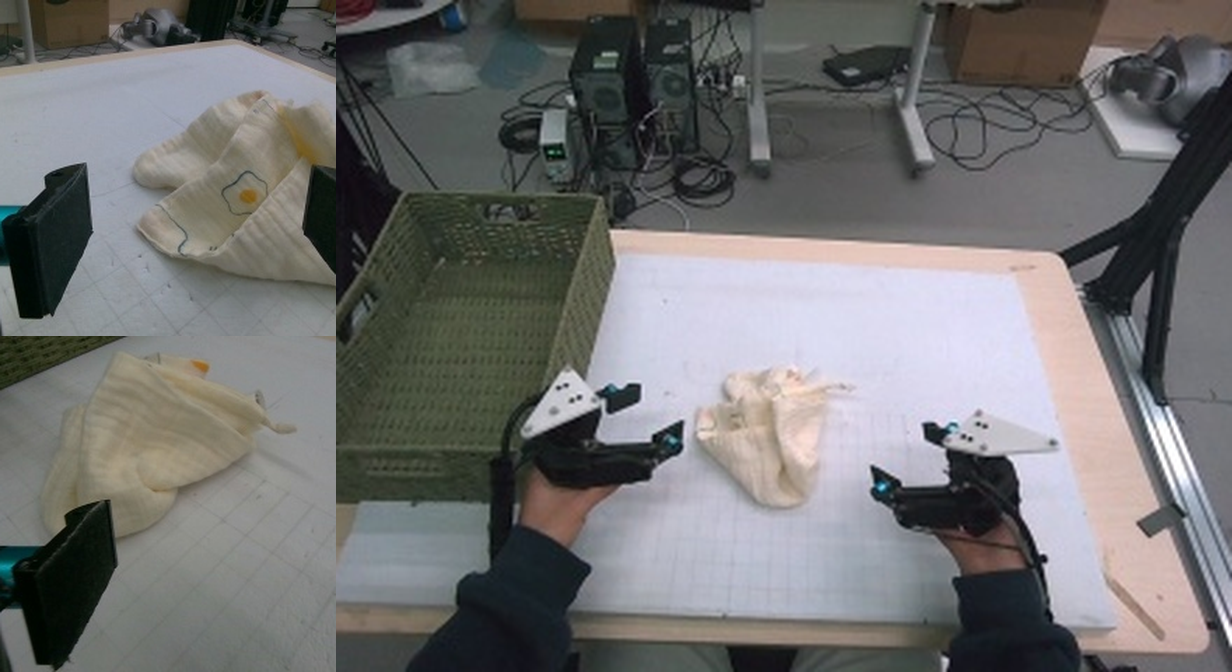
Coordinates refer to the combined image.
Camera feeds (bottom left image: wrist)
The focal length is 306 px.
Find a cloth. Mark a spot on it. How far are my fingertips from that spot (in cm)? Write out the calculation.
Where the fingertips would meet: pixel (231, 521), depth ≈ 11.2 cm
Cloth: pixel (150, 454), depth ≈ 19.5 cm
Forward = object depth - fingertip depth = 19.5 - 11.2 = 8.3 cm
Right of the fingertips ≈ -4.5 cm
Down from the fingertips ≈ -3.8 cm
Distance = sqrt(forward^2 + right^2 + down^2) = sqrt(8.3^2 + (-4.5)^2 + (-3.8)^2) = 10.2 cm
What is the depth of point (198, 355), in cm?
37.8
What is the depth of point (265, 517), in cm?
20.0
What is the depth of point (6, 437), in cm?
27.8
